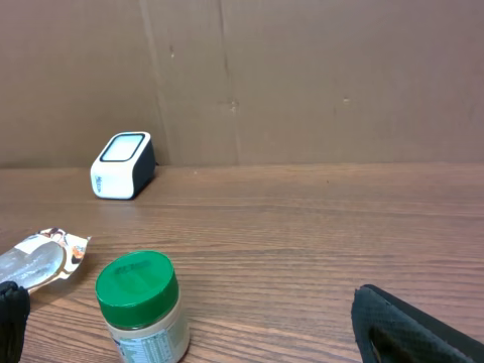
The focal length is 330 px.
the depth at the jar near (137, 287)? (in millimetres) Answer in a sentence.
It's about 255 millimetres away.
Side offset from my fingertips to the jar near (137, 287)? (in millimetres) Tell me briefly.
Just about 47 millimetres left.
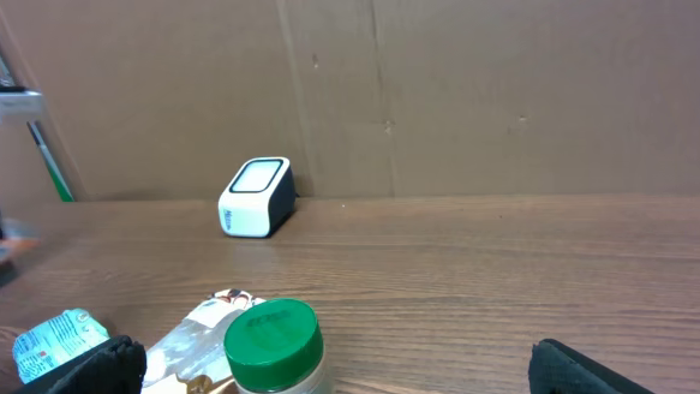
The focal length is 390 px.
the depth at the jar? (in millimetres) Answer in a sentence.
It's about 255 millimetres away.
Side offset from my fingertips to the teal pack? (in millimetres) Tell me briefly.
Just about 273 millimetres left.
